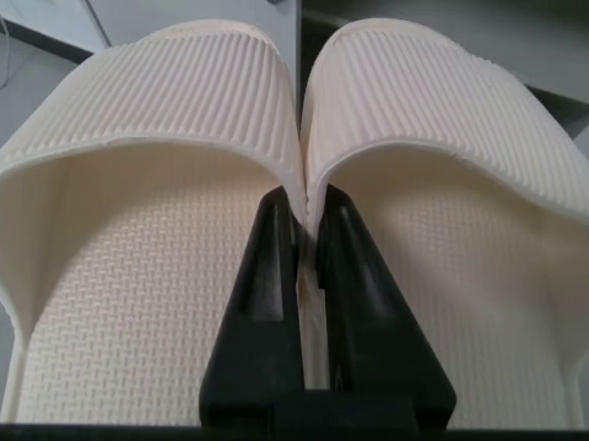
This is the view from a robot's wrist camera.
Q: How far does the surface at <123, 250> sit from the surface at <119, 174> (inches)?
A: 1.6
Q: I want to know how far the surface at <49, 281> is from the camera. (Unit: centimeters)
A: 18.6
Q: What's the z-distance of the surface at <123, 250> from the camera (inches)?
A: 8.1
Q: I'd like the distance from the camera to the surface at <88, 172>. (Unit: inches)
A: 8.2
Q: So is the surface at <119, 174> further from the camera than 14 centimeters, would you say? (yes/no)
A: Yes.
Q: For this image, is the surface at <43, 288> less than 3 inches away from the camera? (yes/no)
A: No.
